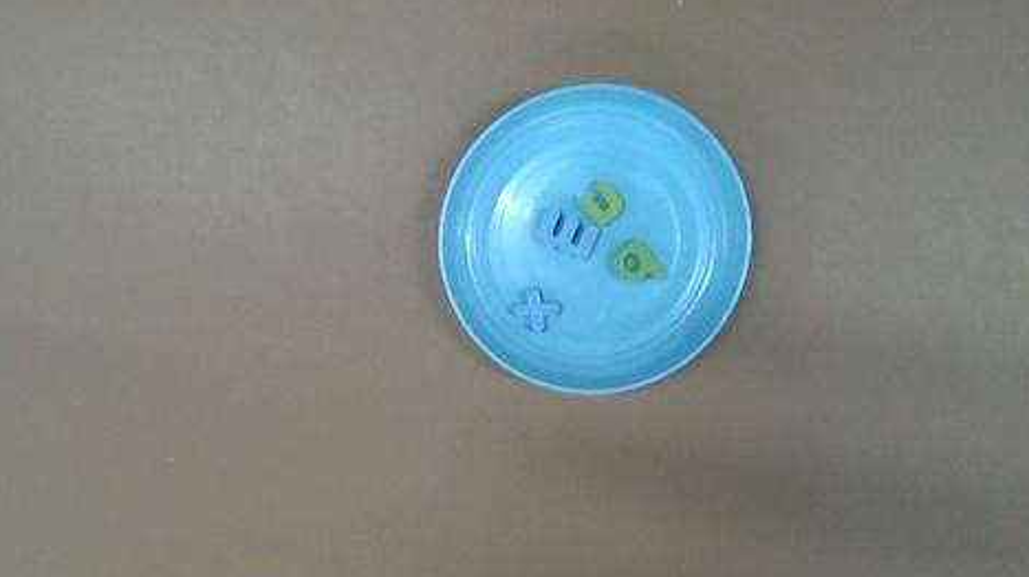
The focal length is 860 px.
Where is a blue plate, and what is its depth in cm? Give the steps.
Location: (593, 214)
Opposite edges: (439, 238), (750, 238)
Size in the image = 750 - 439 = 311 px
True size ≈ 19.9 cm
Distance = focal length × true size / size in the image = 860 × 19.9 / 311 = 55.0 cm
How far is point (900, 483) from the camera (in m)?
0.577
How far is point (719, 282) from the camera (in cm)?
55.6
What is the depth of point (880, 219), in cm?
55.5
